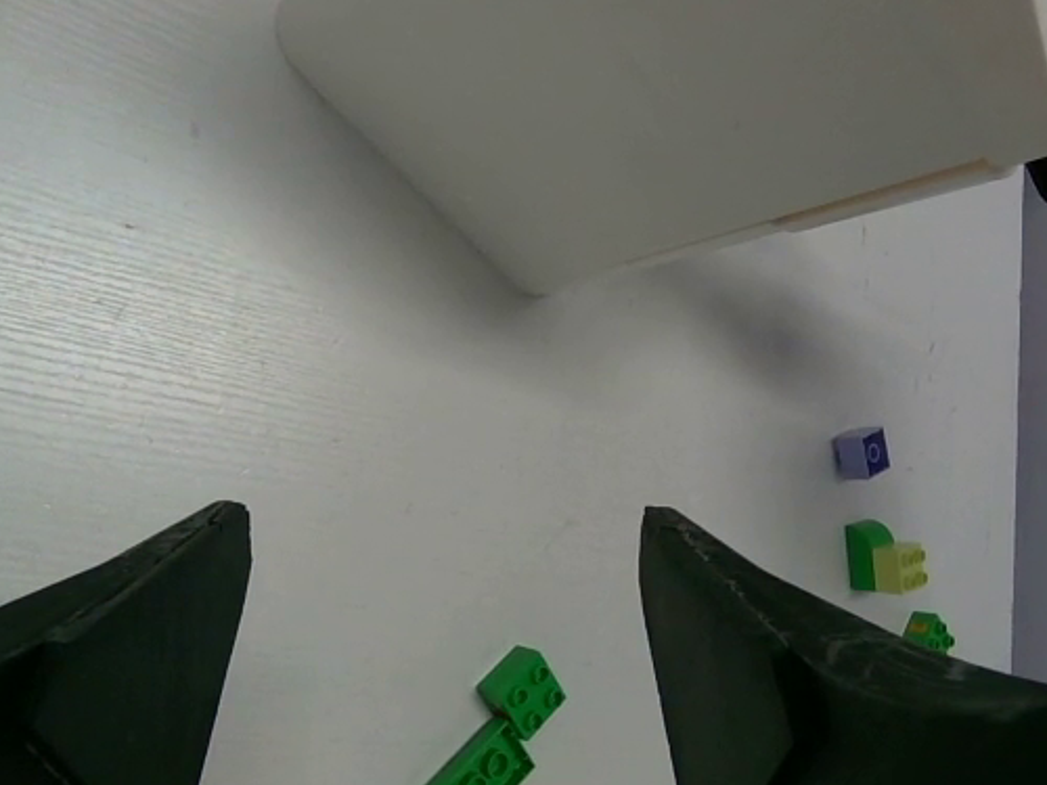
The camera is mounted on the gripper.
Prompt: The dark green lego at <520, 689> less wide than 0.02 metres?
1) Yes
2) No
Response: 2)

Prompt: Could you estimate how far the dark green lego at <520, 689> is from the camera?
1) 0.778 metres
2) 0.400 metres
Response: 2)

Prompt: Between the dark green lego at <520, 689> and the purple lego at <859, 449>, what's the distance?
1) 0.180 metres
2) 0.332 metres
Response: 2)

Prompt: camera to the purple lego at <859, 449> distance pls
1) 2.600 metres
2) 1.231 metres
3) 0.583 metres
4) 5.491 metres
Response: 3)

